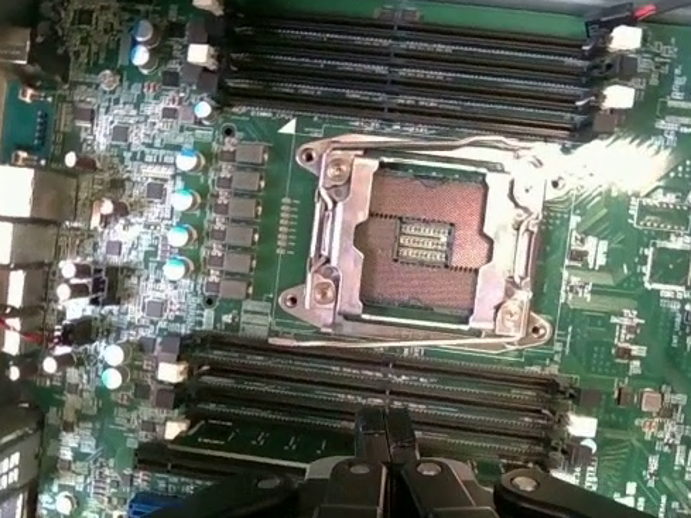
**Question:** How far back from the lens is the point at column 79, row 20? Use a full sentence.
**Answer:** From the viewpoint of this photo, the point at column 79, row 20 is 21.8 cm away.

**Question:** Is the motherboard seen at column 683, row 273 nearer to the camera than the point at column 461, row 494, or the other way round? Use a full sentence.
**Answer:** In the depth comparison of the point at column 461, row 494 and the motherboard seen at column 683, row 273, the closer one is the point at column 461, row 494.

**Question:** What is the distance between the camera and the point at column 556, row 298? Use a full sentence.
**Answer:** The picture puts the point at column 556, row 298 at a depth of 20.7 cm.

